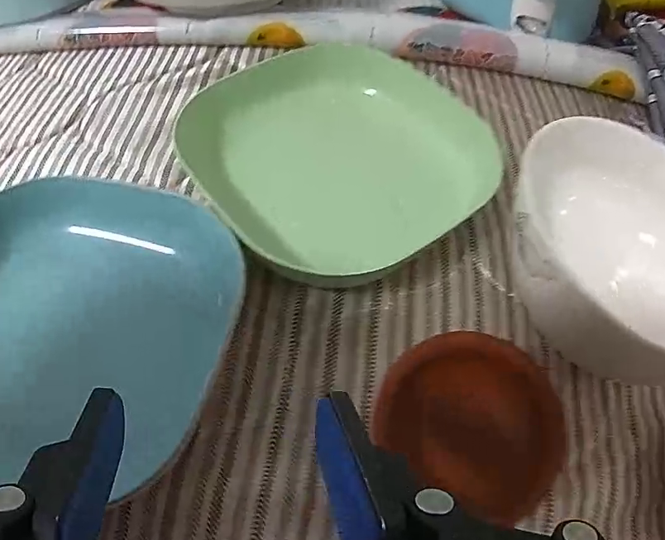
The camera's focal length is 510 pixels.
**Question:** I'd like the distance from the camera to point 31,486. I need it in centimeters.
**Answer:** About 6.8 centimeters

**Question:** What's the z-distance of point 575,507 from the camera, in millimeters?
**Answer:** About 174 millimeters

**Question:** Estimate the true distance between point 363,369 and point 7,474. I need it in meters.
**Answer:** About 0.144 meters

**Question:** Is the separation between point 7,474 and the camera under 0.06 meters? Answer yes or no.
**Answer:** No

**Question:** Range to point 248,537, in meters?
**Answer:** About 0.160 meters

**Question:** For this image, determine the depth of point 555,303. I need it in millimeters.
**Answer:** About 175 millimeters

